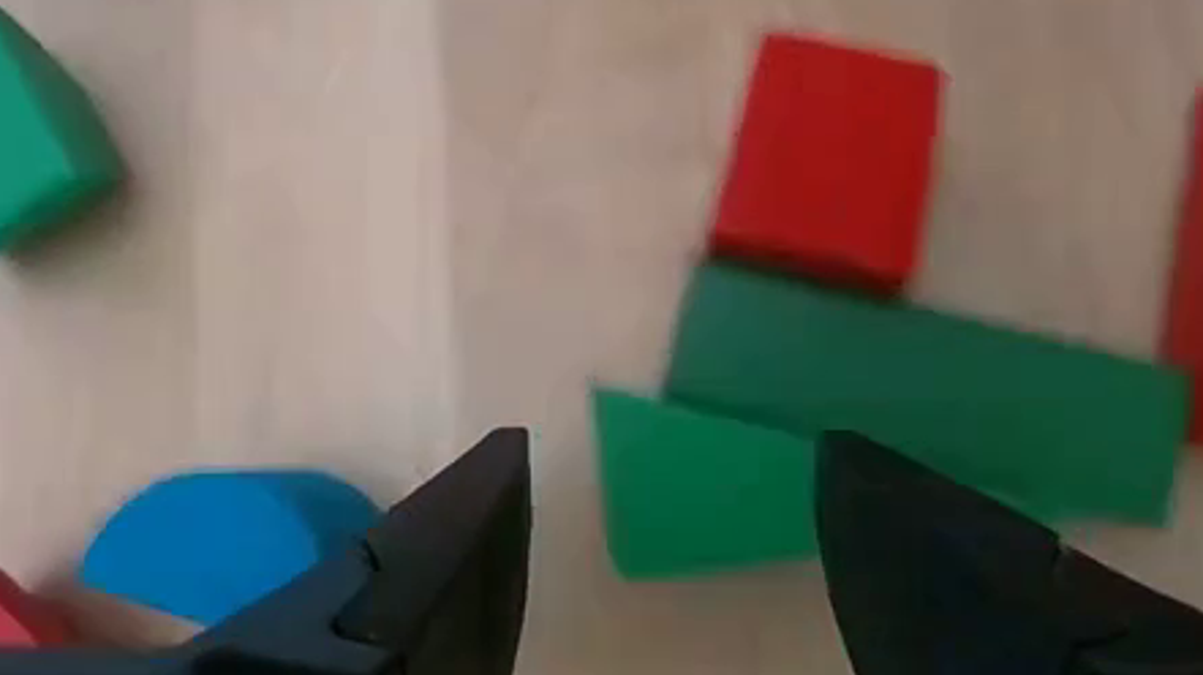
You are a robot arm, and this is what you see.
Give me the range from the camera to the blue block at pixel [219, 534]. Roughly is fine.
5 inches.
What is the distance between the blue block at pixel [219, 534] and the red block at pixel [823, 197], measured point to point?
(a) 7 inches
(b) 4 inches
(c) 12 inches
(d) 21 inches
b
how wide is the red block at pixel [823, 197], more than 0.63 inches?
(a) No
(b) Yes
b
